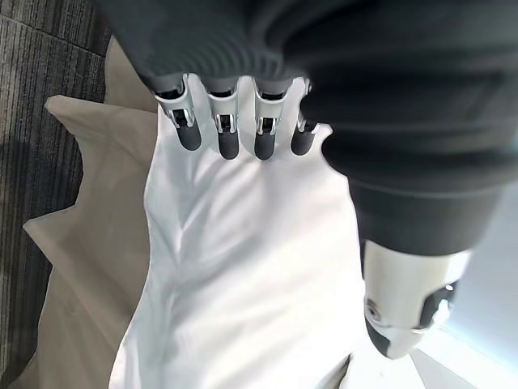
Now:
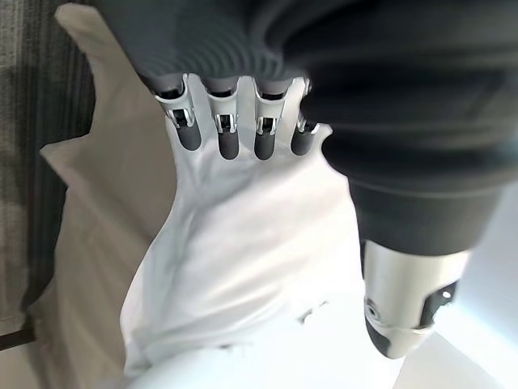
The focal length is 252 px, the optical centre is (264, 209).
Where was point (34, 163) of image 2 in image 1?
[20, 233]
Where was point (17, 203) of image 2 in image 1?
[0, 274]
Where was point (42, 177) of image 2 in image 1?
[28, 246]
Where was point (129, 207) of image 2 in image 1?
[113, 280]
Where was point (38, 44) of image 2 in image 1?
[30, 123]
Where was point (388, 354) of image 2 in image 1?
on the gripper
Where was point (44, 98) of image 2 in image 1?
[35, 170]
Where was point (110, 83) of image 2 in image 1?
[97, 160]
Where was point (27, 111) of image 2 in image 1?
[17, 184]
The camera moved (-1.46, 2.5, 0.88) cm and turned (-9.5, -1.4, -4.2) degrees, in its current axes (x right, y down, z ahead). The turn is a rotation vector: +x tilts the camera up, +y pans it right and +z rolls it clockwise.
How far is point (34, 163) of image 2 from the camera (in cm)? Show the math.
Same point in image 1: (20, 233)
Lens distortion: small
Corrected for the turn = (20, 233) rotated by (9.5, 1.4, 4.2) degrees = (31, 174)
Parallax in y = 174 − 163 = 11 px
Pixels from centre = 174 − 209 = -35 px
Depth = (focal length × move down − pixels from centre × move ahead) ÷ parallax = (252 × 2.5 − (-35) × 0.88) ÷ 11 = (630 − (-30.8)) ÷ 11 = 660.8 ÷ 11 = 60.1 cm
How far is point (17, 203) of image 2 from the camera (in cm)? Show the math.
Same point in image 1: (0, 274)
Lens distortion: small
Corrected for the turn = (0, 274) rotated by (9.5, 1.4, 4.2) degrees = (16, 212)
Parallax in y = 212 − 203 = 9 px, too small to triangulate
Estimated depth ≈ 62.6 cm
